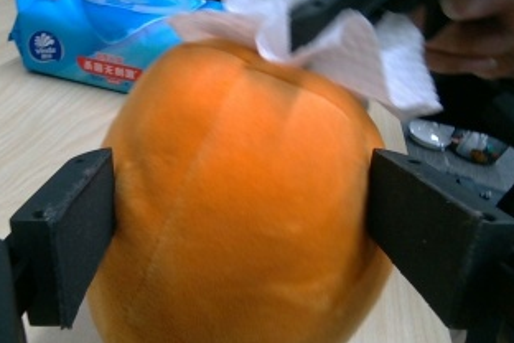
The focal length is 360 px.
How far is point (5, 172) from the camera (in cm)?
23.7
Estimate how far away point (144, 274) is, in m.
0.085
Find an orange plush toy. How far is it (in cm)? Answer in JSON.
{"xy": [244, 263], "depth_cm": 8.0}
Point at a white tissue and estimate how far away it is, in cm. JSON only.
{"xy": [368, 56], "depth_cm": 10.6}
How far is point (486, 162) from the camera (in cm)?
144.5
